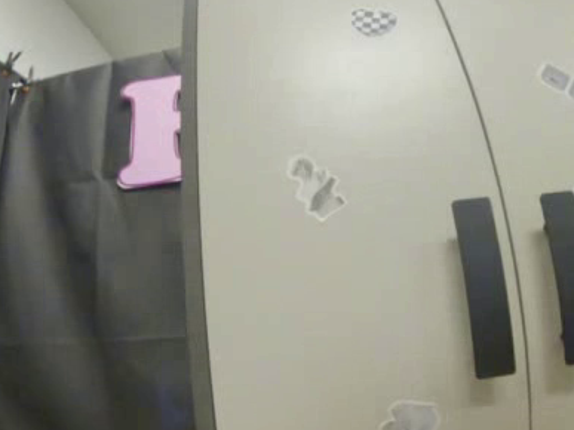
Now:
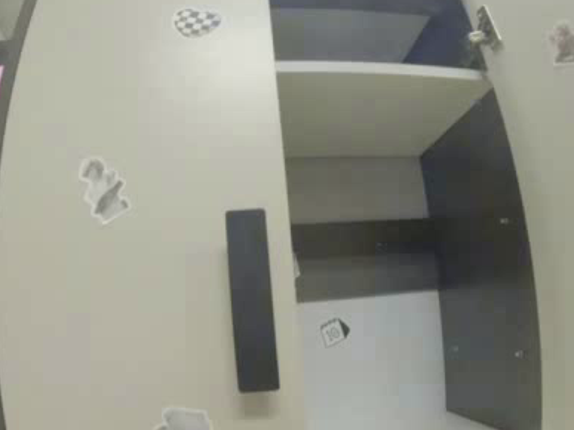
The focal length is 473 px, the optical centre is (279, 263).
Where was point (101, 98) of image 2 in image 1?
[295, 99]
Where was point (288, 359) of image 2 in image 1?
[522, 346]
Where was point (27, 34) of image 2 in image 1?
[198, 40]
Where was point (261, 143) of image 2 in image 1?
[466, 136]
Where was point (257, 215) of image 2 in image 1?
[482, 204]
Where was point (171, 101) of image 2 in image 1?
[368, 99]
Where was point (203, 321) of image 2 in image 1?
[431, 312]
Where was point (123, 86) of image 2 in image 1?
[316, 87]
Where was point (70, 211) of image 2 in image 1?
[282, 209]
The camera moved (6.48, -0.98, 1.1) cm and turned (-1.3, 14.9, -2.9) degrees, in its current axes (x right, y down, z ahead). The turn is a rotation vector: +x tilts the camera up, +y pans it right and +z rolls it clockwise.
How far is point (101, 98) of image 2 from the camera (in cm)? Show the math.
In image 1: (295, 99)
Lens distortion: too large to triangulate
Depth by eye ~ 31.5 cm
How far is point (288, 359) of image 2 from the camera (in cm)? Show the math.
In image 1: (522, 346)
Lens distortion: too large to triangulate
Depth by eye ~ 28.6 cm
